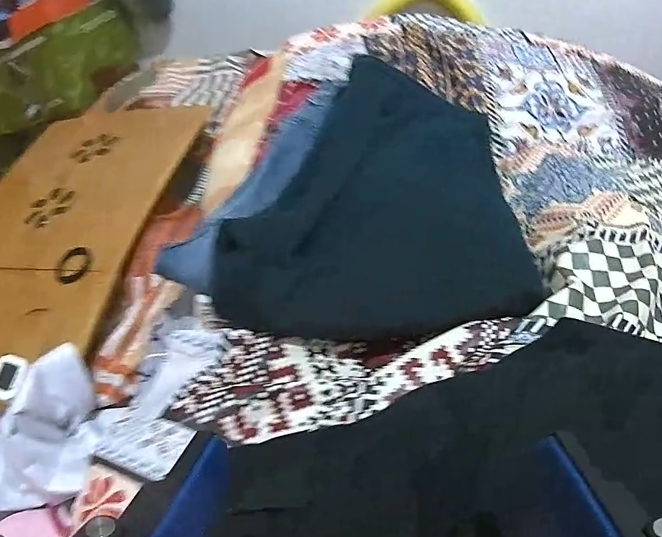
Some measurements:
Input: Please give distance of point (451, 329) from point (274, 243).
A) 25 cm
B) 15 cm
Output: B)
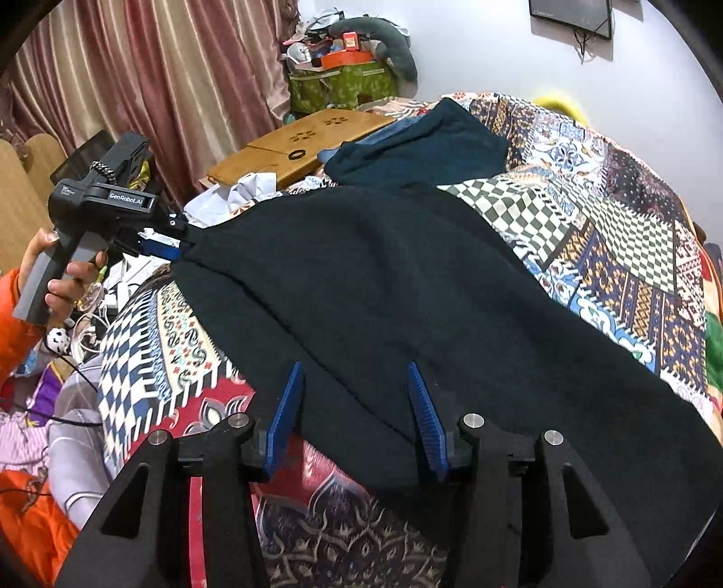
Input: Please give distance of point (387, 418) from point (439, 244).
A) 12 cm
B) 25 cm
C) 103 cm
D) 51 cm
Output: A)
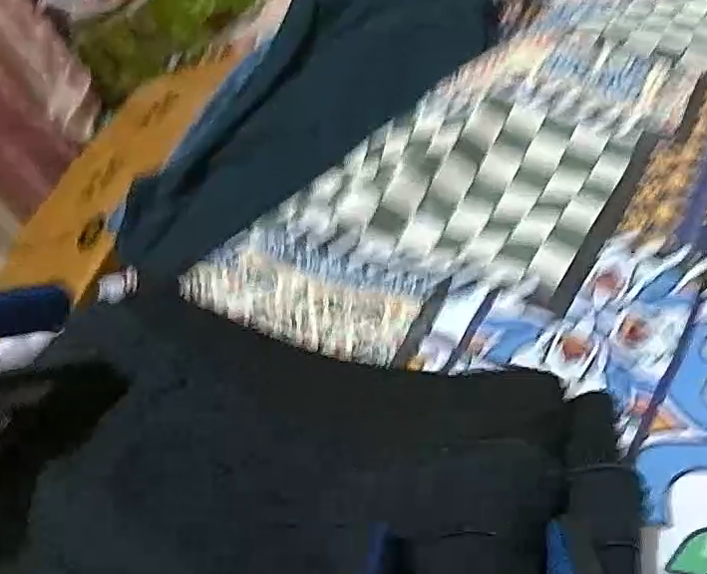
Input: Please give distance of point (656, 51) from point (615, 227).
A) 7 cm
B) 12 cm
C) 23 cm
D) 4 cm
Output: B)
